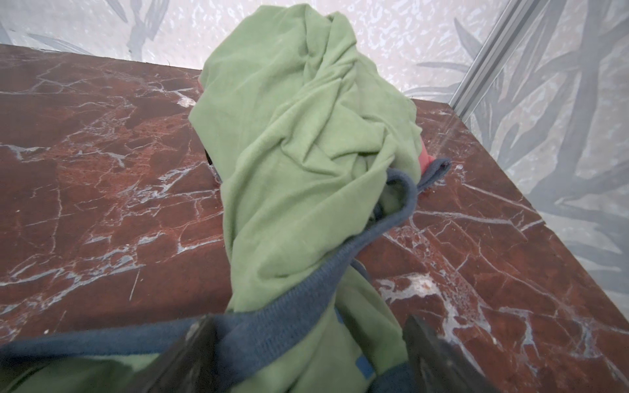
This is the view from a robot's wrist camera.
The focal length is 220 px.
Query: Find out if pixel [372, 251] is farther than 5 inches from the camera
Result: Yes
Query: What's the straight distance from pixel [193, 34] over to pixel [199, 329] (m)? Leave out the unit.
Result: 0.442
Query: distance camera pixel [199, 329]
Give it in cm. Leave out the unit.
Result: 8.2
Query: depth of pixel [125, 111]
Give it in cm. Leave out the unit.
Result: 27.5
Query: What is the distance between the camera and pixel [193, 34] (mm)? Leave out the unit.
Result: 369
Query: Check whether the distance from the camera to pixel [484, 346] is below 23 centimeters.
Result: Yes
